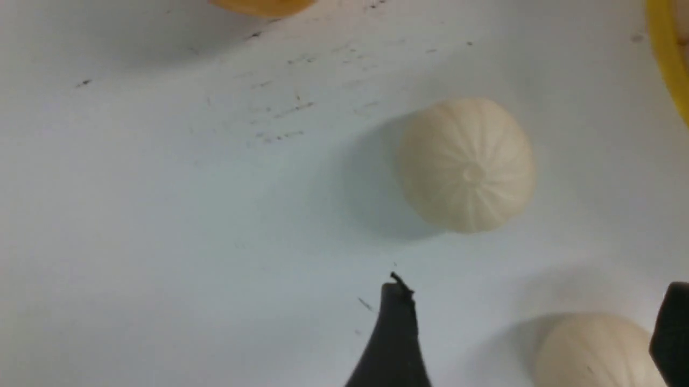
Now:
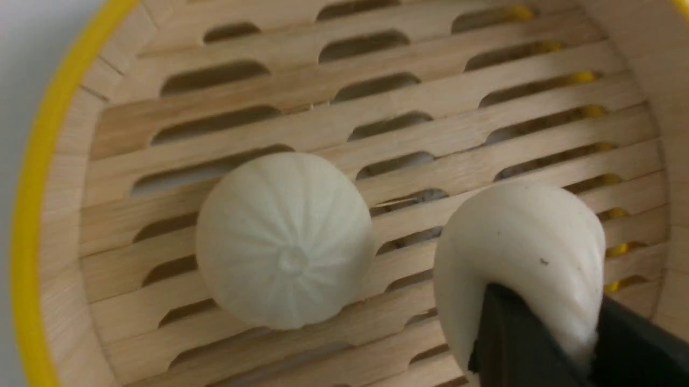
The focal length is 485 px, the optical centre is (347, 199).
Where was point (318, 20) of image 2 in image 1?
out of view
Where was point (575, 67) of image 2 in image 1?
out of view
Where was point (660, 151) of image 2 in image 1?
out of view
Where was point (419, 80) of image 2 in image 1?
out of view
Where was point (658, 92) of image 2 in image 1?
out of view
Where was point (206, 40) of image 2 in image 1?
out of view
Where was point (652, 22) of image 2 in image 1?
out of view
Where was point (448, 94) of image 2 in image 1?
out of view
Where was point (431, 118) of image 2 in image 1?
out of view
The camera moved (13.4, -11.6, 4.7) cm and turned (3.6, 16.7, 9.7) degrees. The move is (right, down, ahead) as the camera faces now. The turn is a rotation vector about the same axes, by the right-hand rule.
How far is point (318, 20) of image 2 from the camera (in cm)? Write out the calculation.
In image 1: out of view, so can't triangulate
Depth ≈ 16.8 cm
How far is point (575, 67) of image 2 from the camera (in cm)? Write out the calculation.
In image 1: out of view, so can't triangulate
Depth ≈ 18.5 cm
